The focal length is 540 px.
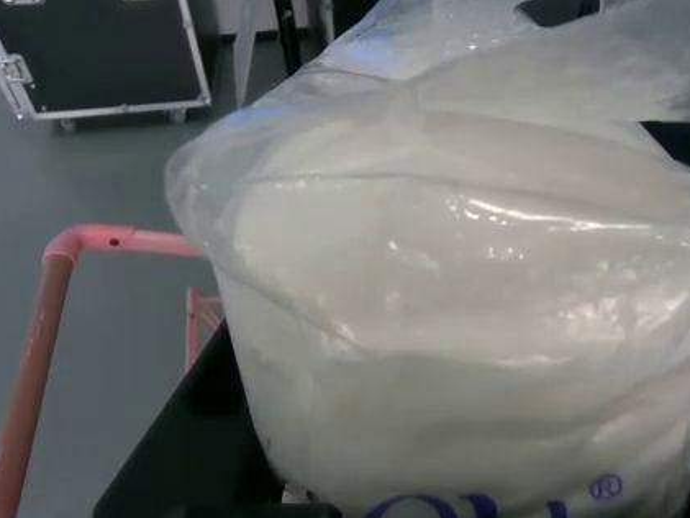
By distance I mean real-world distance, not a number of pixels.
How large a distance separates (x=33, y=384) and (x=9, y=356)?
1384 millimetres

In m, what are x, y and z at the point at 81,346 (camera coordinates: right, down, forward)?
(-0.787, 0.267, 1.714)

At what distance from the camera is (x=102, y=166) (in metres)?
2.428

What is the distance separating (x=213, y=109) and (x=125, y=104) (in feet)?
1.376

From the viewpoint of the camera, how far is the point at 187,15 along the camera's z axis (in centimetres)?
224.1

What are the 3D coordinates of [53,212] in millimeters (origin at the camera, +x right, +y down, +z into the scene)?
(-1116, -177, 2226)

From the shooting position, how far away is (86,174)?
7.857 feet

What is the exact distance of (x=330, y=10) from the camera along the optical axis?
2353 millimetres

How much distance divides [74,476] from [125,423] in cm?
16.5

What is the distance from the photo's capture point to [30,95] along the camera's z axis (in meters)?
2.344

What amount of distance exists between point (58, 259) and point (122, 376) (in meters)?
1.067

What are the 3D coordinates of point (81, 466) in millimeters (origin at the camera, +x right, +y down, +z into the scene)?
(-674, 536, 1454)

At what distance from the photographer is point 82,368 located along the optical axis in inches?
65.42

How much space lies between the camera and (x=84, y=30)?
2208 mm

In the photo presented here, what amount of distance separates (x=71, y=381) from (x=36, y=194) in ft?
3.332

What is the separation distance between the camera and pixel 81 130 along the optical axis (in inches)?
103.15

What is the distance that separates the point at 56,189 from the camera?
233.0 centimetres

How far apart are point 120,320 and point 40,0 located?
4.112ft

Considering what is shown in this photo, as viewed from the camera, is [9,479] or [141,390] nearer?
[9,479]
